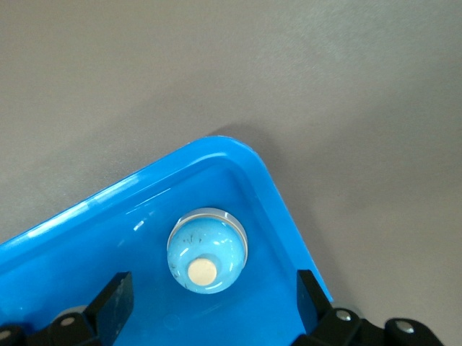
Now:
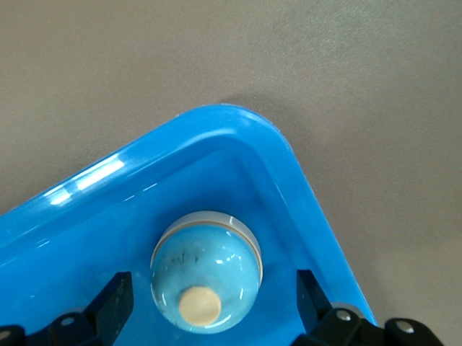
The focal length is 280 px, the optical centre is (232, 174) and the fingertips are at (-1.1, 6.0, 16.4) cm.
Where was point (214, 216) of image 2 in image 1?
[213, 211]
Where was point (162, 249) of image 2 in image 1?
[176, 234]
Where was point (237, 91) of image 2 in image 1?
[230, 122]
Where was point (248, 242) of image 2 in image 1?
[237, 230]
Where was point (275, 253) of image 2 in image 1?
[256, 237]
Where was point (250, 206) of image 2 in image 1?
[239, 204]
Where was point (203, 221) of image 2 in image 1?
[205, 215]
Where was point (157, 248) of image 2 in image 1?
[171, 233]
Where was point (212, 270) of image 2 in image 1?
[211, 248]
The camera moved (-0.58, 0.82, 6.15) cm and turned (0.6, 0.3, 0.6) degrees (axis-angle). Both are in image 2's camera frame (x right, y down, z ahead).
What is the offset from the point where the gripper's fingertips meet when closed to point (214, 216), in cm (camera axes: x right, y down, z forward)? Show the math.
In image 1: (213, 211)
Lens distortion: small
Without the rotation = (213, 211) rotated by (-0.6, -0.3, -0.6) degrees = (212, 214)
Disparity in x = 212 − 214 = -2 px, too small to triangulate
Depth ≈ 15.8 cm
Right of the camera = (x − centre x) × depth ÷ focal length = (214 − 232) × 15.8 ÷ 280 = -1.0 cm
Down from the camera = (y − centre y) × depth ÷ focal length = (216 − 174) × 15.8 ÷ 280 = 2.4 cm
Offset = (right, down, depth) − fingertips = (-1.0, 2.4, 15.8) − (-1.1, 6.0, 16.4) = (0.1, -3.6, -0.6) cm
Between the fingers? no
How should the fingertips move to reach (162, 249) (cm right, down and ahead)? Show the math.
In image 1: (176, 234)
Lens distortion: small
Without the rotation = (176, 234) rotated by (-0.6, -0.3, -0.6) degrees = (175, 238)
Disparity in x = 175 − 162 = 13 px
Pixels from centre = 175 − 232 = -57 px
Depth = (focal length × move right − pixels from centre × move ahead) ÷ disparity = (280 × (-0.58) − (-57) × 6.15) ÷ 13 = (-162.4 − (-350.55)) ÷ 13 = 188.15 ÷ 13 = 14.5 cm
Right of the camera = (x − centre x) × depth ÷ focal length = (162 − 232) × 14.5 ÷ 280 = -3.6 cm
Down from the camera = (y − centre y) × depth ÷ focal length = (249 − 174) × 14.5 ÷ 280 = 3.9 cm
Offset = (right, down, depth) − fingertips = (-3.6, 3.9, 14.5) − (-1.1, 6.0, 16.4) = (-2.5, -2.1, -1.9) cm
Between the fingers? no
